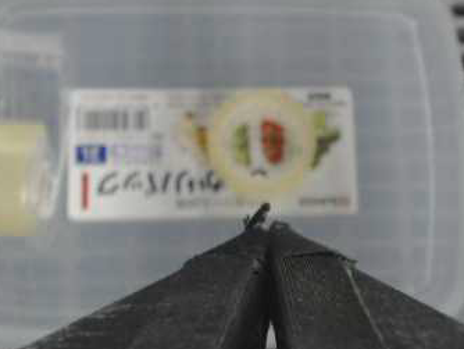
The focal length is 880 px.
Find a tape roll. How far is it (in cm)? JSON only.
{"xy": [261, 134], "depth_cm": 35.6}
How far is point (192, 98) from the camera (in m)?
0.36
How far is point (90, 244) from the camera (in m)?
0.34
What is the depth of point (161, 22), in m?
0.37
